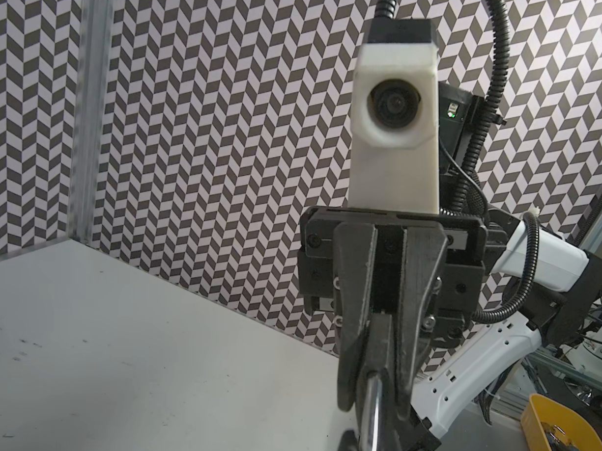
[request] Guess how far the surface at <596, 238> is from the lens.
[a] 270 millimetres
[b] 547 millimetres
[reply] [b]
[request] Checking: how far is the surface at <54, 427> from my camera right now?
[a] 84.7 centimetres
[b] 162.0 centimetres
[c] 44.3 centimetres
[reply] [c]
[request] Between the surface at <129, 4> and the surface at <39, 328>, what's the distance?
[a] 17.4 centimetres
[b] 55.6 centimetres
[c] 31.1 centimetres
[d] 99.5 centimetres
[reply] [b]
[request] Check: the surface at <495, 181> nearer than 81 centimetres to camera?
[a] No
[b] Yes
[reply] [b]
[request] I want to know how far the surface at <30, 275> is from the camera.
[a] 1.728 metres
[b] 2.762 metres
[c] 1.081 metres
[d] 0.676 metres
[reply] [d]
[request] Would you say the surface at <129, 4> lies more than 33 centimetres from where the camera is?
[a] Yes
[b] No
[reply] [a]
